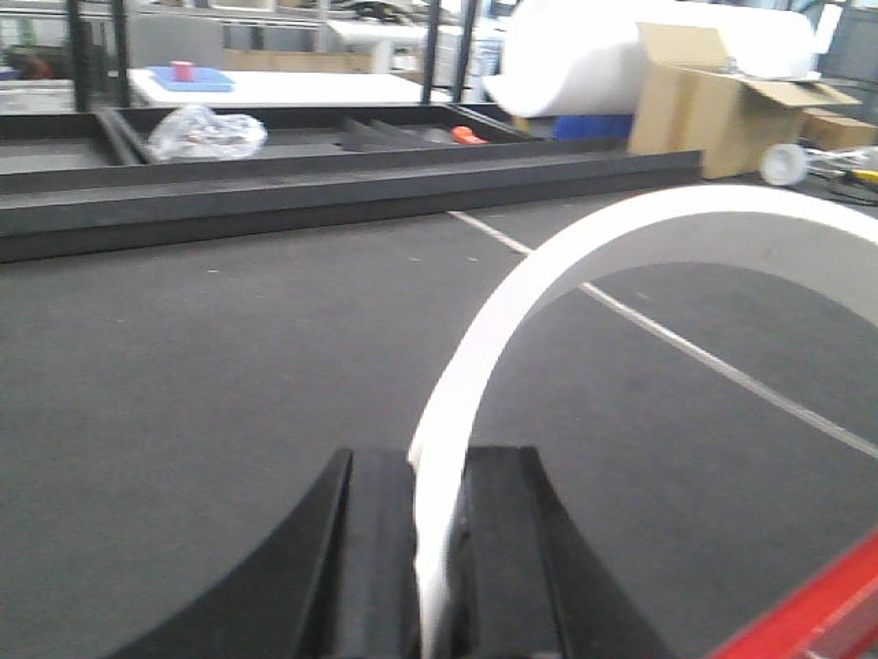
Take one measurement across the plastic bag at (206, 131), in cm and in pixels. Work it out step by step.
Physical size ≈ 26.4 cm
Edge pixels: (152, 132), (265, 130)
Size in pixels = sqrt((265 - 152)^2 + (132 - 130)^2) = 113 px
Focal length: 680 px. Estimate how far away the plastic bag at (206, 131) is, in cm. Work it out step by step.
Depth = focal length * physical size / size in pixels = 680 * 26.4 / 113 = 158.9 cm
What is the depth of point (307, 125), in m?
1.779
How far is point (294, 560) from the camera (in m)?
0.088
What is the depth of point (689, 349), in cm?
91.2
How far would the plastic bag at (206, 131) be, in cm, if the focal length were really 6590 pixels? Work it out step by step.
Depth = focal length * physical size / size in pixels = 6590 * 26.4 / 113 = 1539.6 cm
